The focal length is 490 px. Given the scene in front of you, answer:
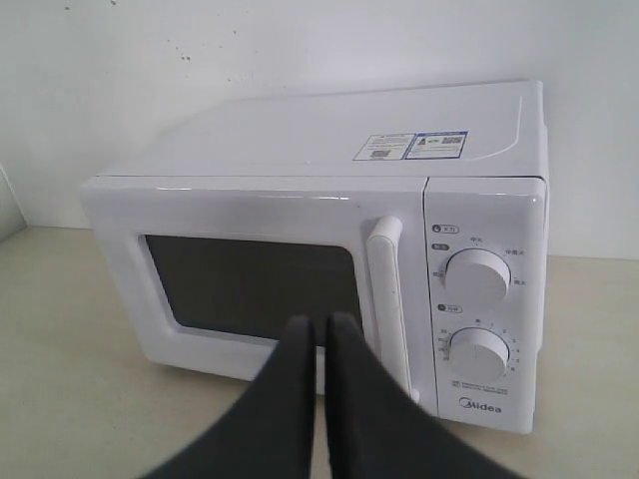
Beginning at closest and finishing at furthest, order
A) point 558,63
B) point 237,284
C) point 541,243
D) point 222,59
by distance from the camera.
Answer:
point 541,243 → point 237,284 → point 558,63 → point 222,59

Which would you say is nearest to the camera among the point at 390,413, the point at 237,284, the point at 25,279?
the point at 390,413

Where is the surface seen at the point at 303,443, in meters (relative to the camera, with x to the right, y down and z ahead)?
(-0.002, 0.031, 0.069)

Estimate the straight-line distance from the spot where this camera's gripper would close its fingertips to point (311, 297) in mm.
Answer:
350

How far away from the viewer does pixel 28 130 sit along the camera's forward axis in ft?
3.29

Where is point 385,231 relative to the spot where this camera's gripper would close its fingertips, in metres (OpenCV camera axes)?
(0.049, -0.024, 0.244)

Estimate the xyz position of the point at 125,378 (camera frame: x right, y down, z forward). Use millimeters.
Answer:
(-240, 200, 619)

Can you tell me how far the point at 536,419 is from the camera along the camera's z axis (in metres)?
0.48

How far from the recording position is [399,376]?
424 millimetres

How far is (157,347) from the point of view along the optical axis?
0.59m

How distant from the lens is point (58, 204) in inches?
42.72

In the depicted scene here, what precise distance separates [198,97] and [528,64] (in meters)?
0.50

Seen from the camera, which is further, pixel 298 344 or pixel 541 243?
pixel 541 243

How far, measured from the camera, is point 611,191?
0.64 meters

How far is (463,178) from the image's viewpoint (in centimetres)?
37.2

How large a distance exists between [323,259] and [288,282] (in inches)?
2.12

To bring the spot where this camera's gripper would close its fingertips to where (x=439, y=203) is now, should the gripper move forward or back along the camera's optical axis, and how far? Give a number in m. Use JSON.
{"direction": "forward", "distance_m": 0.243}

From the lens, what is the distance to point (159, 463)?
1.637 feet

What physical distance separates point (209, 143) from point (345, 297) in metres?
0.25

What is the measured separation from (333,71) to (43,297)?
60.5 centimetres

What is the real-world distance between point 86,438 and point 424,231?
439mm

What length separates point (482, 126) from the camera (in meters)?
0.47

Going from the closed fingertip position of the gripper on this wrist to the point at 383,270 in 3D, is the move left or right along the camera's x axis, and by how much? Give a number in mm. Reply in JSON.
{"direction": "right", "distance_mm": 48}

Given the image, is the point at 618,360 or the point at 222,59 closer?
the point at 618,360

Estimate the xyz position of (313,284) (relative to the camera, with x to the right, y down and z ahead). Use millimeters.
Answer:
(-5, 62, 457)

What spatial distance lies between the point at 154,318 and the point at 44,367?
22.3cm

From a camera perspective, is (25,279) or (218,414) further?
(25,279)
